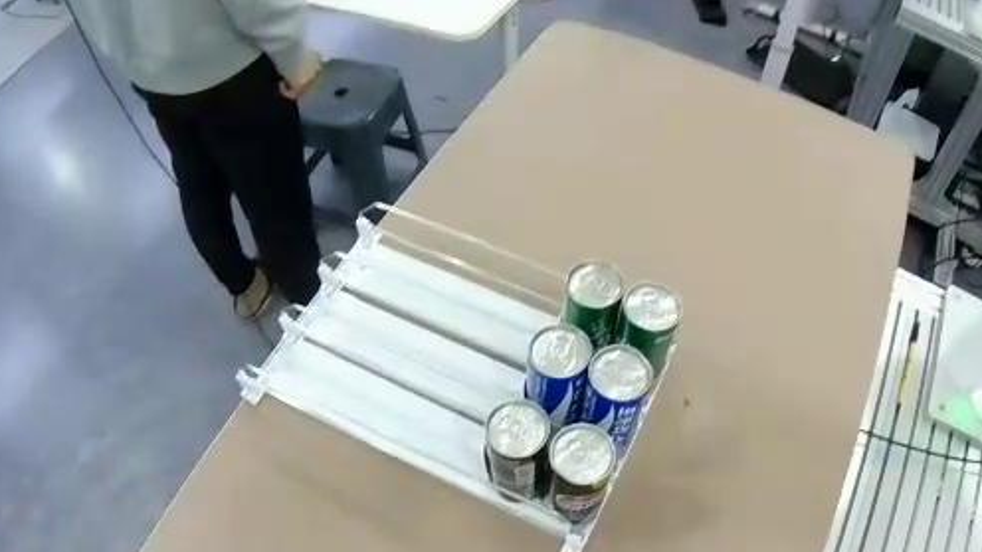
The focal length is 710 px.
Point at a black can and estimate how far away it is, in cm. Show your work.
Position in the image: (517, 426)
Endpoints: (486, 449), (545, 449)
Span in the image = 545 − 486 = 59 px
Physical span ≈ 4.7 cm
Depth = focal length × physical span ÷ span in the image = 710 × 4.7 ÷ 59 = 56.6 cm
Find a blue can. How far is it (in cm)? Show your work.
Position in the image: (561, 347)
Endpoints: (527, 369), (585, 380)
Span in the image = √((585 − 527)² + (380 − 369)²) = 59 px
Physical span ≈ 4.8 cm
Depth = focal length × physical span ÷ span in the image = 710 × 4.8 ÷ 59 = 57.8 cm
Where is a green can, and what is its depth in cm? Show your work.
Position in the image: (592, 289)
Endpoints: (564, 301), (619, 308)
Span in the image = √((619 − 564)² + (308 − 301)²) = 55 px
Physical span ≈ 4.8 cm
Depth = focal length × physical span ÷ span in the image = 710 × 4.8 ÷ 55 = 62.0 cm
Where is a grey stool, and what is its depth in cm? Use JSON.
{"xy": [355, 101], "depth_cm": 162.0}
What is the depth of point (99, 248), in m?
1.924
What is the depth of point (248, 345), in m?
1.772
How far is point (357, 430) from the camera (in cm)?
68.7
